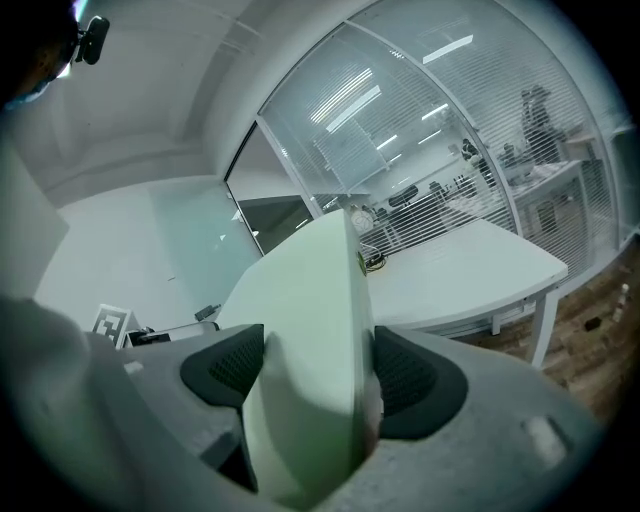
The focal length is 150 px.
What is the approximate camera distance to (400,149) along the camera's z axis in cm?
66.8

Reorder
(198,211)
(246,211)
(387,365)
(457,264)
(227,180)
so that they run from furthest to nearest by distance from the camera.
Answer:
(246,211), (227,180), (198,211), (457,264), (387,365)

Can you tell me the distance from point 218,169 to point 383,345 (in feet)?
7.44

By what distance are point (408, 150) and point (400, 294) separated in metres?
0.74

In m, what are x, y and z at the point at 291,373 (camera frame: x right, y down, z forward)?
(-0.015, 0.063, 0.066)

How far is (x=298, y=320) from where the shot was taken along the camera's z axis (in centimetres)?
9.0

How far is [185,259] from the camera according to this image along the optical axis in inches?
42.95

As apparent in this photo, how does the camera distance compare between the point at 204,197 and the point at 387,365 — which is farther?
the point at 204,197

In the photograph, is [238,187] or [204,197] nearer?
[204,197]

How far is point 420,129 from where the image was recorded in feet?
1.86

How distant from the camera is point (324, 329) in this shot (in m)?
0.07

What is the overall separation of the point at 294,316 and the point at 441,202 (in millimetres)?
931

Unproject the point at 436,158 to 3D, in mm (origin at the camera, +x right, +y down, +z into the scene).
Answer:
(604, -491, 589)

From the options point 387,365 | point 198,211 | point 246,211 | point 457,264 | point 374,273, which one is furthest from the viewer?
point 246,211

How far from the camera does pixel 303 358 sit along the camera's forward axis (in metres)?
0.07

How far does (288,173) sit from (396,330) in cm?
123.0

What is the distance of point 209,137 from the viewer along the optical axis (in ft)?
4.85

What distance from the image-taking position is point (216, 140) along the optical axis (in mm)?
1418

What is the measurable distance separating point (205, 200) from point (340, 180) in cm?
147.2

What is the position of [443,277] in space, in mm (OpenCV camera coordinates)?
(405, 78, 410)

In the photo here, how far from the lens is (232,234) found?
1496mm

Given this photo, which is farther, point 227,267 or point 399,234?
point 227,267

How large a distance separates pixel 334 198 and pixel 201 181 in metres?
1.61
